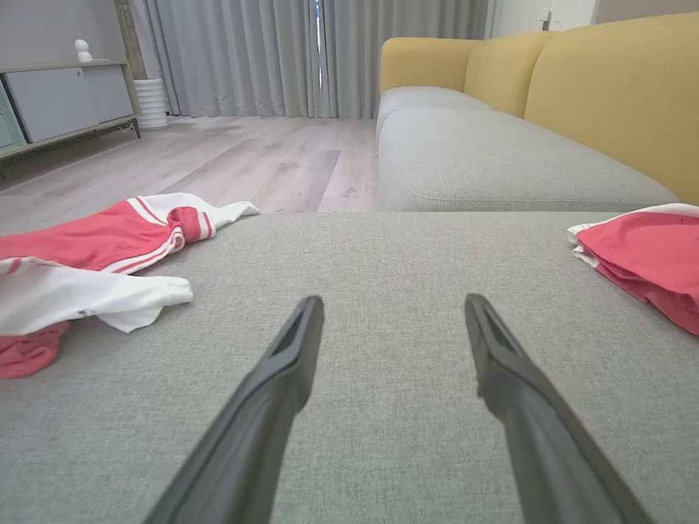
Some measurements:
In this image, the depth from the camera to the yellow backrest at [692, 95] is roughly 623 millimeters.
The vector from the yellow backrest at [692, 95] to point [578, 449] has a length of 934 millimeters.
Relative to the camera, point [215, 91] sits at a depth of 3540 millimeters.
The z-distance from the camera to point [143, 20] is 3298 millimeters.
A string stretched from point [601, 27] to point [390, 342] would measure 1340 millimeters.
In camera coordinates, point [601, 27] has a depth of 1014 millimeters.
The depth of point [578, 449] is 54 millimeters.
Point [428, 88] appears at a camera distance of 2275 millimeters.
